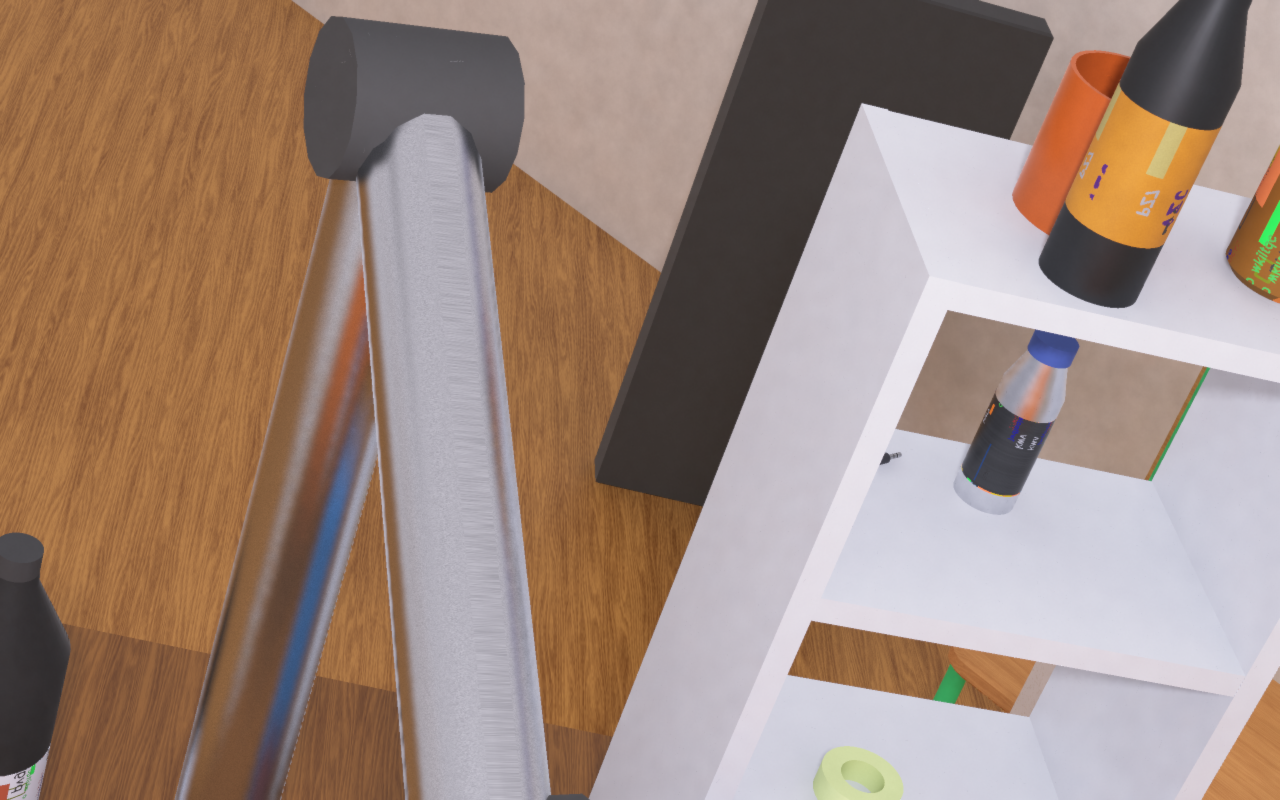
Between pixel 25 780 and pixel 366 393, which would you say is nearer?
pixel 366 393

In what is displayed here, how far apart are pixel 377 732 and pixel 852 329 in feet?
2.25

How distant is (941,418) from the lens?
4.17 metres

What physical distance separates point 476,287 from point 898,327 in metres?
0.28

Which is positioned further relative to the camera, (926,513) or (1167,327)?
(926,513)

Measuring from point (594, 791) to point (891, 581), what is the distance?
40.6 centimetres

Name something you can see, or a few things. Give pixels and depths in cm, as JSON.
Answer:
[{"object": "bottle", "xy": [1016, 425], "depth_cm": 144.8}]

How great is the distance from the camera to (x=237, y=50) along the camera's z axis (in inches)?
188.50

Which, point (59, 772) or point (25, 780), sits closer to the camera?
point (25, 780)

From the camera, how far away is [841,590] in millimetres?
1359

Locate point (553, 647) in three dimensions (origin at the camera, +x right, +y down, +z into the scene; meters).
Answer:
(-0.132, 0.378, 3.439)

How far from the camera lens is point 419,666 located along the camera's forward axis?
100.1 centimetres

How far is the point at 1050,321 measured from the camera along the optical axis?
1250 millimetres

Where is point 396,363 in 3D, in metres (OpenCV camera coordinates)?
(-0.116, -0.017, 1.070)

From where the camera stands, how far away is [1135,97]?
120.7 cm

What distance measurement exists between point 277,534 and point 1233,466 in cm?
63.0

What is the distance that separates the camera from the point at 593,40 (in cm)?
451.4

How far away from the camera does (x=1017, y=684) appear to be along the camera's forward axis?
2911mm
